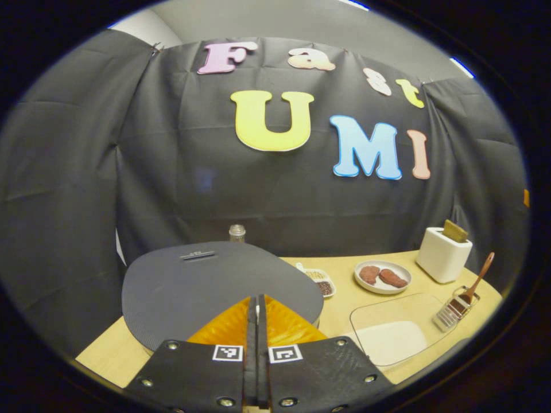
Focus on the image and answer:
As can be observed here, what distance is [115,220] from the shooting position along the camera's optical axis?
58.5cm

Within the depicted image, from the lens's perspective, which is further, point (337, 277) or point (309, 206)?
point (309, 206)

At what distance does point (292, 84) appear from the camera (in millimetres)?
660

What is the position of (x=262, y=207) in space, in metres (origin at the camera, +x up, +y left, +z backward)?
(-0.006, 0.052, -0.714)

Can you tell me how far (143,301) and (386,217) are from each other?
916 mm

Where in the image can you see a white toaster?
[443,254]

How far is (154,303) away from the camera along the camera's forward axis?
13.6 centimetres

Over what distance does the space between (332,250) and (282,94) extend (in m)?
0.80

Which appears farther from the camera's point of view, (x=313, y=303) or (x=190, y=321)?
(x=313, y=303)

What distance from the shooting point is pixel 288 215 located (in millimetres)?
730

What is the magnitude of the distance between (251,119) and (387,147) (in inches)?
24.85

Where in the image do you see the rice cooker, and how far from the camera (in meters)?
(209, 283), 0.186 meters

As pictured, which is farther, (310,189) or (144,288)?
(310,189)

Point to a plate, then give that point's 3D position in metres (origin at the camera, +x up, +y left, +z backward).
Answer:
[383,276], at (-0.248, -0.352, -0.473)

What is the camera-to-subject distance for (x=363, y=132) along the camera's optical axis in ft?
2.31

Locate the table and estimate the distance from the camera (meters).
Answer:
[347,289], 0.463 meters

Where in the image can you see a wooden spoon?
(470, 291)

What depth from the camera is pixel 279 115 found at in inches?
26.60

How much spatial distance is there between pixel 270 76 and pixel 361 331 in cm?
108.1

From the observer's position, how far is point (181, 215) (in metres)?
0.69

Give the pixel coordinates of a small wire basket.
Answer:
(449,315)

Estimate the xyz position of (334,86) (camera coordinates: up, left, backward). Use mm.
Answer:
(655, -308, -673)

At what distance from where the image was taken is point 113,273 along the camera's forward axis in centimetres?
52.6
